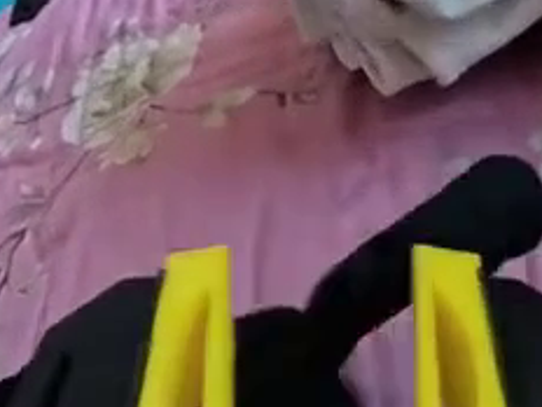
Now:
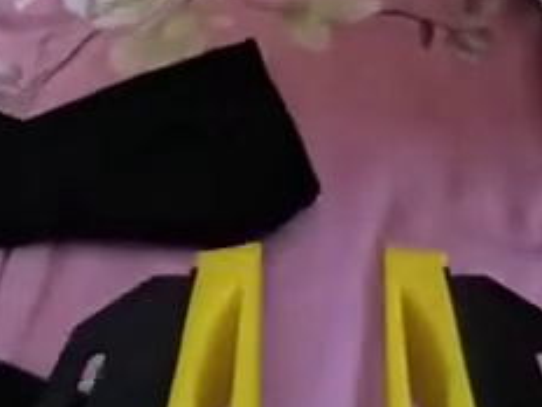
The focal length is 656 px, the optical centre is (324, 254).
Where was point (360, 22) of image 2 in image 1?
[243, 104]
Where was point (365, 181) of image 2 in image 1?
[248, 202]
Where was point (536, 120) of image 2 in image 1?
[345, 132]
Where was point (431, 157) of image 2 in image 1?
[285, 172]
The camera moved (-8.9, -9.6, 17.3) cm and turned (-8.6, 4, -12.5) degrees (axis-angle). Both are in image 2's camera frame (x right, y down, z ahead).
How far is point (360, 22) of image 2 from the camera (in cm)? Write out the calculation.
In image 1: (243, 104)
Lens distortion: too large to triangulate
Depth ~ 35.1 cm
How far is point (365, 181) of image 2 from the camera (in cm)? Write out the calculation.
In image 1: (248, 202)
Lens distortion: small
With the camera's turn undone = (248, 202) rotated by (8.6, -4, 12.5) degrees = (223, 80)
Parallax in x = 223 - 365 = -142 px
Pixels from centre = 223 - 324 = -101 px
Depth = (focal length * move right - pixels from centre * move ahead) / parallax = (656 * (-8.9) - (-101) * 17.3) / (-142) = (-5838.4 - (-1747.3)) / (-142) = -4091.1 / (-142) = 28.8 cm
